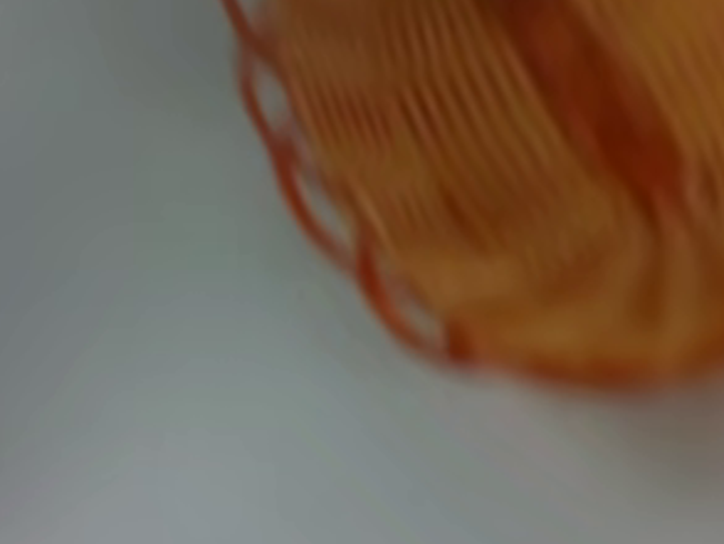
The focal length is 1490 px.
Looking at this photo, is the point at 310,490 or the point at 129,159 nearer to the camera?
the point at 310,490

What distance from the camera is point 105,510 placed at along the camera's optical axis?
33.1cm

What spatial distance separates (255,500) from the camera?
1.037 ft

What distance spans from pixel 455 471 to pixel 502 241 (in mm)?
47

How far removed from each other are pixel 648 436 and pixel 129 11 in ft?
0.593

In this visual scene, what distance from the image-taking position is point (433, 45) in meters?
0.323

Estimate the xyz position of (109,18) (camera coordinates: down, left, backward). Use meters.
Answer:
(-0.065, 0.064, -0.388)

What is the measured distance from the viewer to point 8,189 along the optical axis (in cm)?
37.9

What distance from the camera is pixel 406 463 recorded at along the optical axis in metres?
0.305

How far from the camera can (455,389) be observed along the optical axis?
1.007 ft

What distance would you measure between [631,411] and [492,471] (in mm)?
30

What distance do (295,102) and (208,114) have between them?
0.052m

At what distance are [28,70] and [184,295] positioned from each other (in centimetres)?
8.7

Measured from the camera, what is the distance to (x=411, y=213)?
0.982ft

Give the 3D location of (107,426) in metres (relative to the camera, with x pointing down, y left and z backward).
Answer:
(0.034, 0.056, -0.339)

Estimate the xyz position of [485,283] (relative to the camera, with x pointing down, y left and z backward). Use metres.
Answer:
(0.002, -0.024, -0.288)

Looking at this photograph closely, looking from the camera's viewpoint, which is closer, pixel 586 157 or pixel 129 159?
pixel 586 157

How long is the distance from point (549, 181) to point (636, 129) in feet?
0.067

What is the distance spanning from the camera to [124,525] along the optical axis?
32.7 cm

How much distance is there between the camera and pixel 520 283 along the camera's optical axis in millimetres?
289

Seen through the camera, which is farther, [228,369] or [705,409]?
[228,369]
